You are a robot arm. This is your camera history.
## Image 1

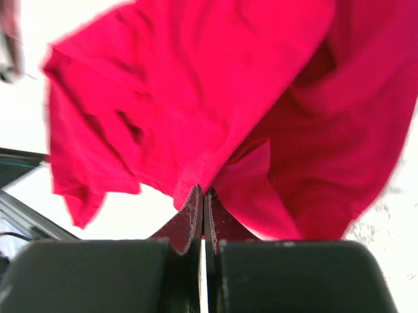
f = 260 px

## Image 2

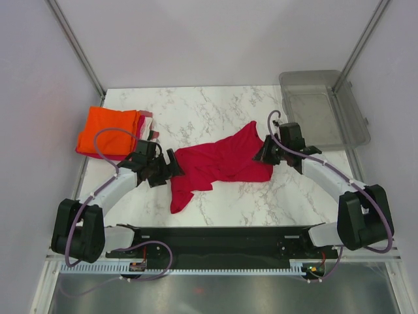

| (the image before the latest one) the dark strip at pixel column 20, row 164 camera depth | 298mm |
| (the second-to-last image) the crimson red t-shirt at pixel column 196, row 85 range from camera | 220mm |
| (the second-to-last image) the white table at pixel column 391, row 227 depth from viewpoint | 177mm |
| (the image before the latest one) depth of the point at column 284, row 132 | 192mm |
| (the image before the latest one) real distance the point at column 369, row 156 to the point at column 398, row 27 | 77mm |
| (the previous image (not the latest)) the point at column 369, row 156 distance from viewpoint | 168mm |
